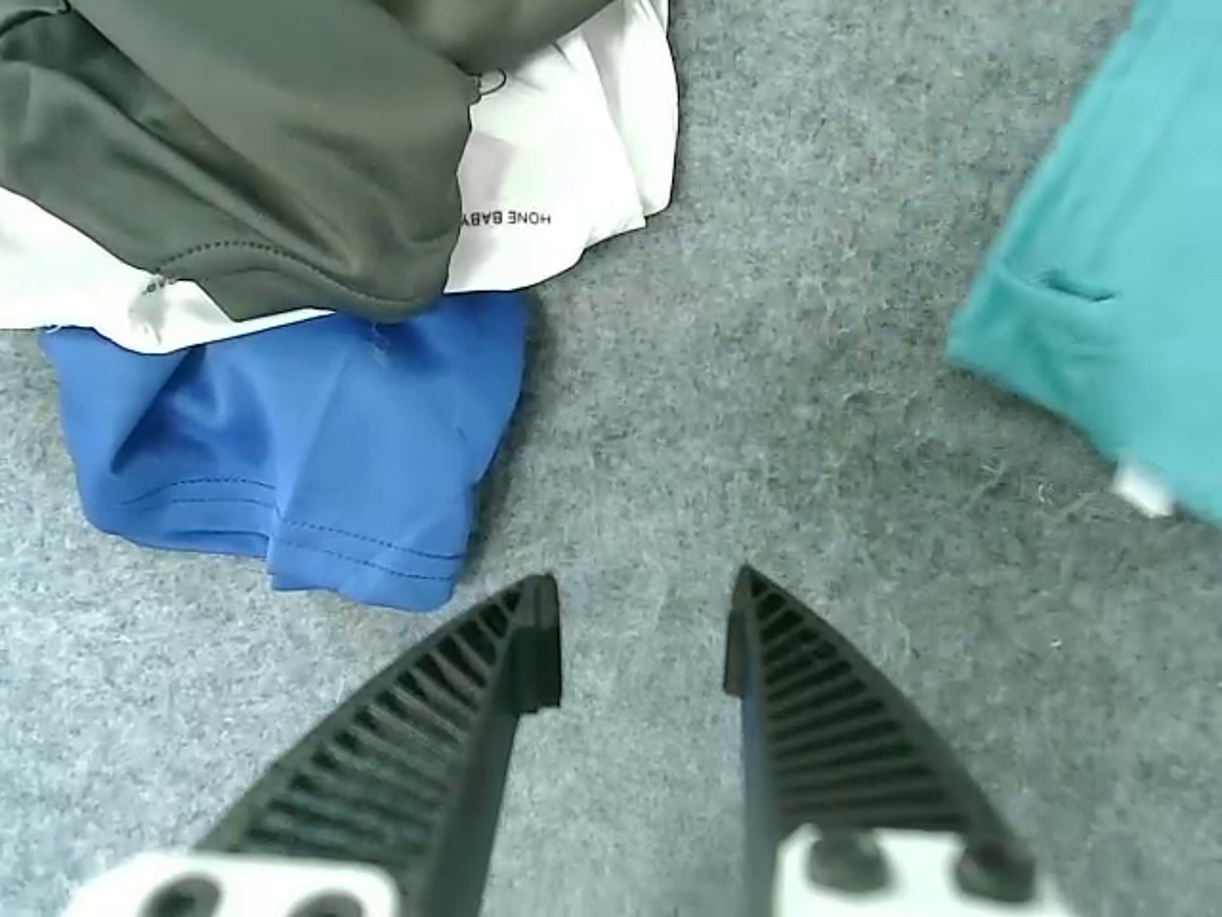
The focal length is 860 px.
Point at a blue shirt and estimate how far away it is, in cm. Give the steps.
Position in the image: (306, 459)
Endpoints: (76, 484), (496, 448)
Size in pixels = √((496 - 76)² + (484 - 448)²) = 422 px
Real size ≈ 12.2 cm
Depth = focal length × real size / size in pixels = 860 × 12.2 / 422 = 24.9 cm
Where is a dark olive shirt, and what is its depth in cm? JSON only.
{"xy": [230, 153], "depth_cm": 20.6}
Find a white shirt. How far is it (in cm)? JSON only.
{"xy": [575, 172], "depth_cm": 24.9}
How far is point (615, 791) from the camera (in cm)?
25.5
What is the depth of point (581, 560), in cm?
26.6
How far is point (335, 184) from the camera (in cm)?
20.3
